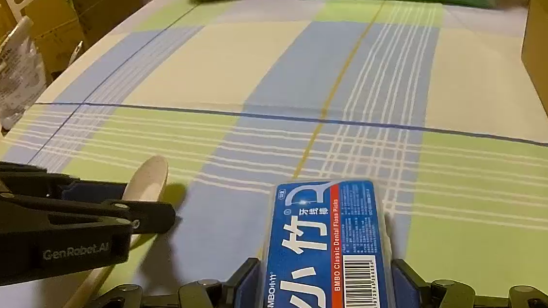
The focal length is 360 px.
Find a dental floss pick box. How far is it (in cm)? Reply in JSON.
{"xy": [326, 256], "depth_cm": 13.1}
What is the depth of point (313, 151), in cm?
24.0
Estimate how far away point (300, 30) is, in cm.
37.1
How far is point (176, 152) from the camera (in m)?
0.256
